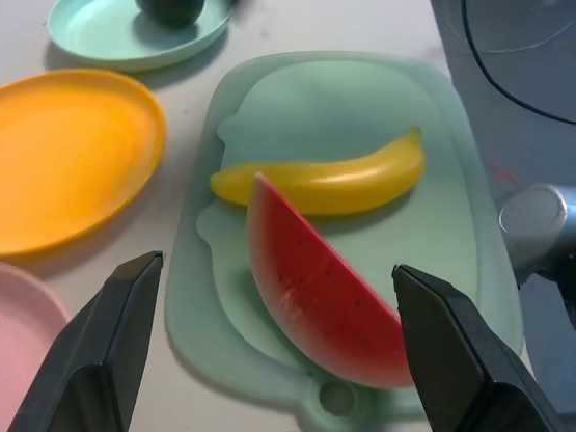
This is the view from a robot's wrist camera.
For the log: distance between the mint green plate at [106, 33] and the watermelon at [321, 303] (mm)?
383
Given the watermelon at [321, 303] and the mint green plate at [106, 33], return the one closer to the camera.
watermelon
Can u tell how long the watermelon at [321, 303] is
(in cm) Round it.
9
